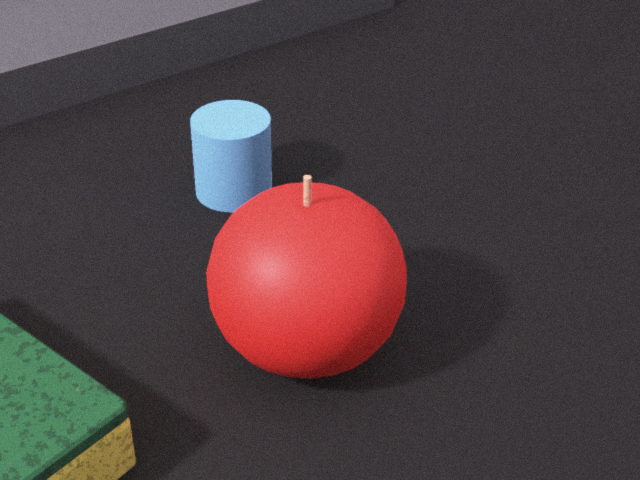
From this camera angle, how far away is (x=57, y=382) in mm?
289

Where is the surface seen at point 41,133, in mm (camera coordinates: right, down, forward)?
(-130, -50, 457)

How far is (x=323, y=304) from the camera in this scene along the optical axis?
293mm

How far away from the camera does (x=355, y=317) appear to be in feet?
0.97

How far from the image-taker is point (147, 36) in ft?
1.59

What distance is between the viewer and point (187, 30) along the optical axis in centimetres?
49.8

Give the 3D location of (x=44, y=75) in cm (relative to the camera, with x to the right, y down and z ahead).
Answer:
(-13.0, -7.8, 46.1)

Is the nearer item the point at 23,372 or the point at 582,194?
the point at 23,372

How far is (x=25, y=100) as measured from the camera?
46.1 centimetres

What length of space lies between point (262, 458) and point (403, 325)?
7.8cm

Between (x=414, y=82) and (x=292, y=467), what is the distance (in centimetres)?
25.8

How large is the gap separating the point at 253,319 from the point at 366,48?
27.2 cm

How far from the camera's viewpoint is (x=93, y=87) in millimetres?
481

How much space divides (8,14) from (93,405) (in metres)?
0.34

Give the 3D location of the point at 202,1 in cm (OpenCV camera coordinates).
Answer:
(-6.9, -14.0, 57.3)

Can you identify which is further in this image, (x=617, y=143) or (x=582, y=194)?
(x=617, y=143)

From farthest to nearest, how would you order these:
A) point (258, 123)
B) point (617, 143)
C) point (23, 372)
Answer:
1. point (617, 143)
2. point (258, 123)
3. point (23, 372)

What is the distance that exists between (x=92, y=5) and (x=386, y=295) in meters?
0.34

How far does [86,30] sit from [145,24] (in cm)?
3.2

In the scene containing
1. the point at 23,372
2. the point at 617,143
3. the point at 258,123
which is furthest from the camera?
the point at 617,143

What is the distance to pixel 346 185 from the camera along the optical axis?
1.393 ft

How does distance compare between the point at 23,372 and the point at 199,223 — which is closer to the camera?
the point at 23,372

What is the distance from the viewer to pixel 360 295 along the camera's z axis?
11.65 inches
